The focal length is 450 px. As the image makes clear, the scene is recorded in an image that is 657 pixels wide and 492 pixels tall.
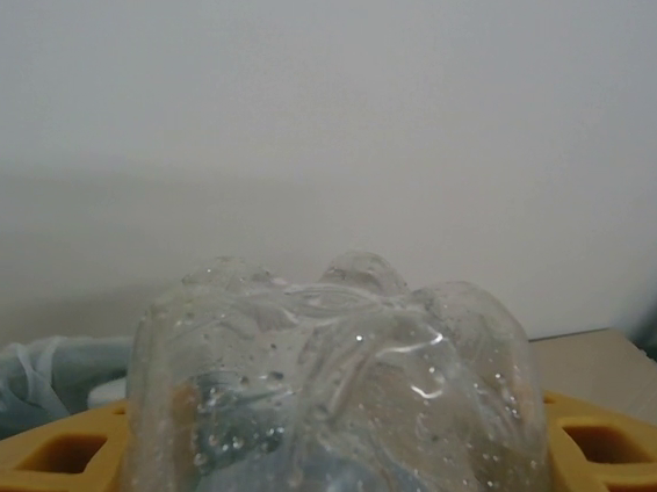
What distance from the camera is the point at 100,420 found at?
0.249ft

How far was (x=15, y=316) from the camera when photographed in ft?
1.263

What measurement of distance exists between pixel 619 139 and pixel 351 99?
1.030 ft

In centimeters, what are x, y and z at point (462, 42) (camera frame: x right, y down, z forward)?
(10.7, -16.2, 35.7)

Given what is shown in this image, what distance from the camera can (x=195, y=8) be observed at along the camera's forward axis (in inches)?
11.34

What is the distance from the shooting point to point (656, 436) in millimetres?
66

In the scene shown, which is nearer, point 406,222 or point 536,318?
point 406,222

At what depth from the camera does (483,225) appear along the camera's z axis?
19.34 inches

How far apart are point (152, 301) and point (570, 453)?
15.90 inches

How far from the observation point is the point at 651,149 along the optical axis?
0.500m

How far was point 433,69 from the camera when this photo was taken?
0.363m

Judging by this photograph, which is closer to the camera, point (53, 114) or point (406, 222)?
point (53, 114)

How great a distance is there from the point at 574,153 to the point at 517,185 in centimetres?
6.8

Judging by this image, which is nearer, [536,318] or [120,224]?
[120,224]

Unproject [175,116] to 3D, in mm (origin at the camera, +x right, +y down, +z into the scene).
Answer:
(-111, -94, 325)

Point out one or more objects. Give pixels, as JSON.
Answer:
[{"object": "bottle", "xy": [331, 403]}]

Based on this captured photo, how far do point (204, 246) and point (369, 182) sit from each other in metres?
0.158

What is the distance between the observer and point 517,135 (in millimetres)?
430
